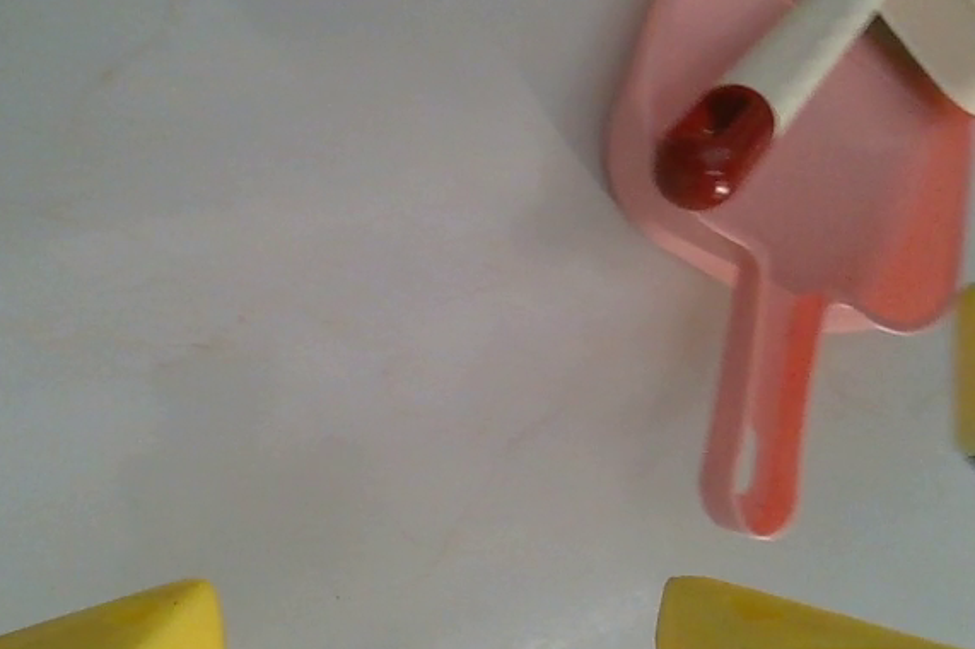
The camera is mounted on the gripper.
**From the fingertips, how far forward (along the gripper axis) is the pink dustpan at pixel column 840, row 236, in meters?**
0.175 m.

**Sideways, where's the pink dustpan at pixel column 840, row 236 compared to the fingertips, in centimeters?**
Right 15.0 cm.

